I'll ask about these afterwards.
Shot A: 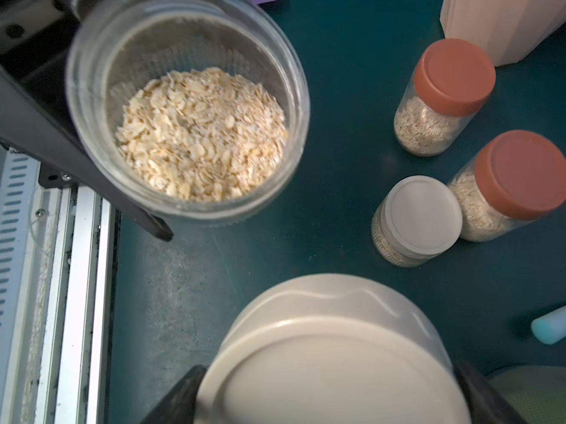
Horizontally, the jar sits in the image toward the right.
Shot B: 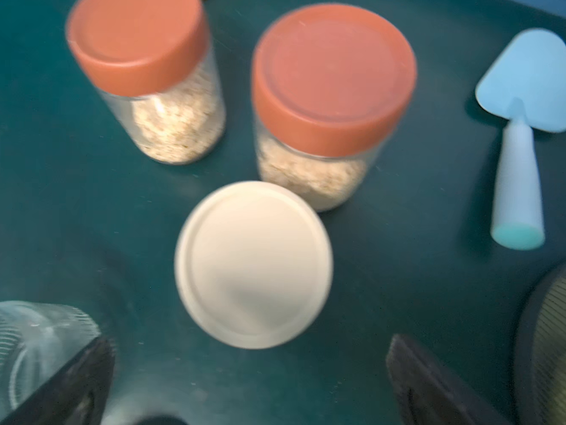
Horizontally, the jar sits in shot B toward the left.
